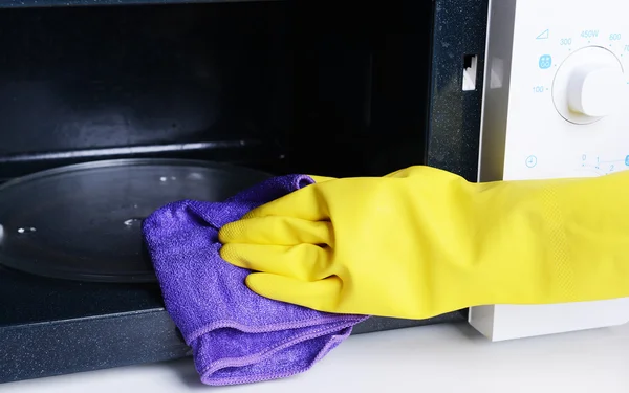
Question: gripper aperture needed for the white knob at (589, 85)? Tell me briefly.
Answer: I'd put it at 5.4cm.

